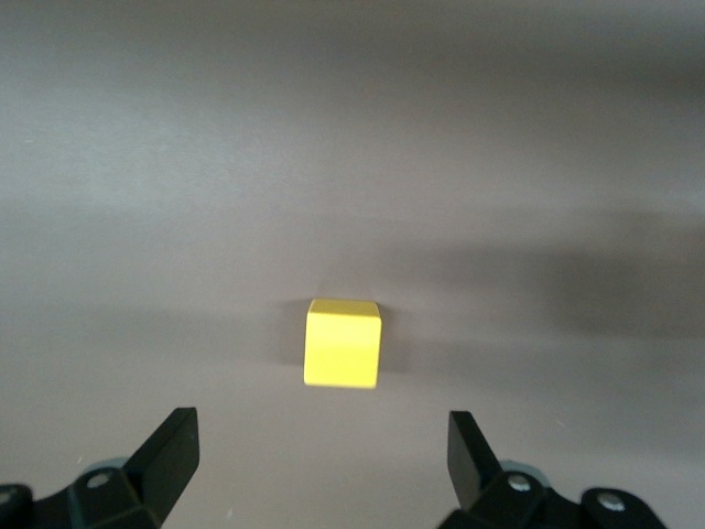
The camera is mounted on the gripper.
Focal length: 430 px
Operator: How far across, left or right, is the cube from the jaws? Answer in a sentence.
Robot: The side-to-side move that centers the gripper on the cube is 0.4 centimetres right.
Operator: How far does the TCP still need to travel forward to reach the level of the cube? Answer in a sentence.
Robot: The remaining forward travel before the fingers are even with the cube is 11.6 centimetres.
